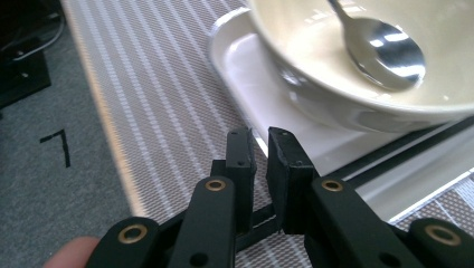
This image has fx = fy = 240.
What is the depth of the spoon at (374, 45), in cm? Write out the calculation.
True size ≈ 5.2 cm
Edge pixels: (341, 22), (421, 79)
Size in the image = √((421 - 341)² + (79 - 22)²) = 98 px
Depth = focal length × true size / size in the image = 240 × 5.2 / 98 = 12.7 cm
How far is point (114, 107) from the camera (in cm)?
16.7
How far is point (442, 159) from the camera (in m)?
0.13
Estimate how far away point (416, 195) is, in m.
0.13
